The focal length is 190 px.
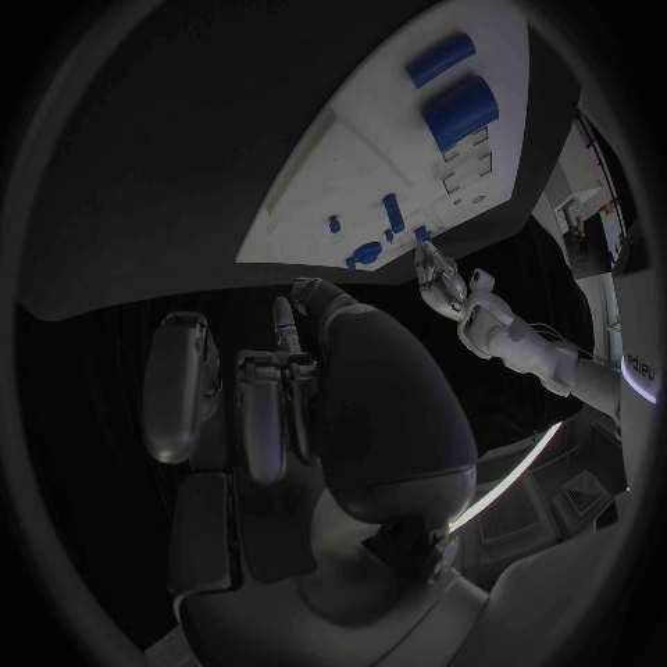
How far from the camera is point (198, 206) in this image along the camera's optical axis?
14.0 cm

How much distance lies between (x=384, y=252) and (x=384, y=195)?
0.736ft

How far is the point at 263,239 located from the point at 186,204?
10.8 cm

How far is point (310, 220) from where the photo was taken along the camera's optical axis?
0.659 feet

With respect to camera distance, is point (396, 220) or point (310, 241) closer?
point (396, 220)

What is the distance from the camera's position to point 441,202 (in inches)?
9.57

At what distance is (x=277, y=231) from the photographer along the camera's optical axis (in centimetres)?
22.3

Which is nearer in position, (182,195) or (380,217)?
(182,195)

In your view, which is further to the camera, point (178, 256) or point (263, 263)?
point (263, 263)

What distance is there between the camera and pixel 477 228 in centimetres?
38.5

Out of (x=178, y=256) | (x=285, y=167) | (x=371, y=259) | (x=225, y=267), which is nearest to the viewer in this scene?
(x=285, y=167)

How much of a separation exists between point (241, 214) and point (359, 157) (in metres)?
0.132

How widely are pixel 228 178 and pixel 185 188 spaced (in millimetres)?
40

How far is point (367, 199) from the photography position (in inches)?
7.61

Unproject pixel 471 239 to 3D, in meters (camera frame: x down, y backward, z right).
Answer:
(-0.240, -0.468, 0.458)

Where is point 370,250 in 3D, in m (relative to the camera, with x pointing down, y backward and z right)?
(-0.127, -0.344, 0.080)

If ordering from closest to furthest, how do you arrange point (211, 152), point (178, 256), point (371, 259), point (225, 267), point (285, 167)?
point (211, 152) < point (285, 167) < point (178, 256) < point (225, 267) < point (371, 259)

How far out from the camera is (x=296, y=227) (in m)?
0.228

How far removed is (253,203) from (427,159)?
7.72 inches

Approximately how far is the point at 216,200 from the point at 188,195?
0.029 meters

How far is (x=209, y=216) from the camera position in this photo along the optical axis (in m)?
0.159

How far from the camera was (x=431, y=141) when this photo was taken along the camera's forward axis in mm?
133

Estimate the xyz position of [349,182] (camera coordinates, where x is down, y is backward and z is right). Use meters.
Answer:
(-0.118, -0.160, 0.020)
